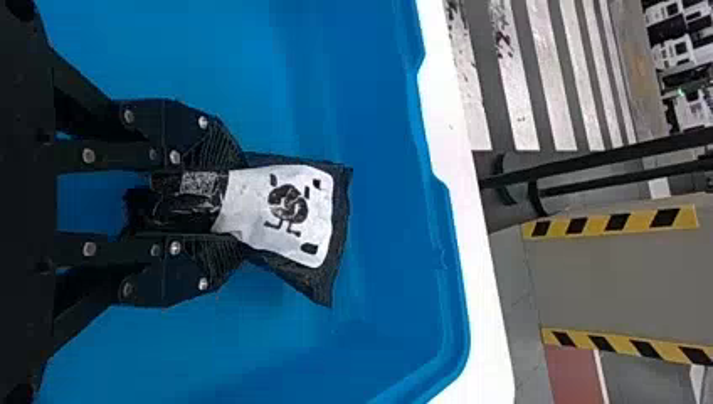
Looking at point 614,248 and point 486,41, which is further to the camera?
point 486,41

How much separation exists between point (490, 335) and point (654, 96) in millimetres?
8234

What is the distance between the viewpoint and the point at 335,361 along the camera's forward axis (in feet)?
0.75

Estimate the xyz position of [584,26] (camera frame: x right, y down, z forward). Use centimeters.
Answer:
(247.0, -194.0, 402.6)

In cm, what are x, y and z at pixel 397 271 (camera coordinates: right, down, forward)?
(2.4, 4.9, 25.1)

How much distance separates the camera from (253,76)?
9.41 inches

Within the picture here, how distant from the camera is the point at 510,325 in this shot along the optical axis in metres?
1.93

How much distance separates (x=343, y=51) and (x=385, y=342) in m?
0.21

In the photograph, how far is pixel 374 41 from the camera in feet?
0.85

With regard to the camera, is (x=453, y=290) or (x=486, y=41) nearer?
(x=453, y=290)

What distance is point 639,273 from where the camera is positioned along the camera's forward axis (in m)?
1.78

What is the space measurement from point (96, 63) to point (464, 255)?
336 millimetres

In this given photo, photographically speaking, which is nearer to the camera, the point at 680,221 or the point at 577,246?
the point at 680,221

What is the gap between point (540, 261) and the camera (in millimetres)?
2111

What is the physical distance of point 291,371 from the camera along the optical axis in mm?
220

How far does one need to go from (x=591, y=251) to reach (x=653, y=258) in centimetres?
26.2

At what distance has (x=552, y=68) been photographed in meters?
3.07

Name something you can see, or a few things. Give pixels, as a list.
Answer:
- packet (290,209)
